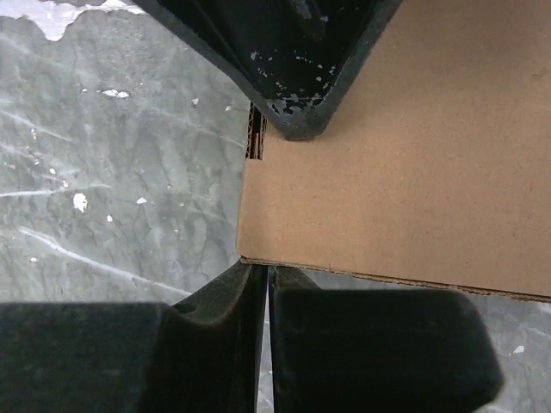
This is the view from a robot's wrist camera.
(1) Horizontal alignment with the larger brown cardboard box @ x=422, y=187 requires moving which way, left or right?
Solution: right
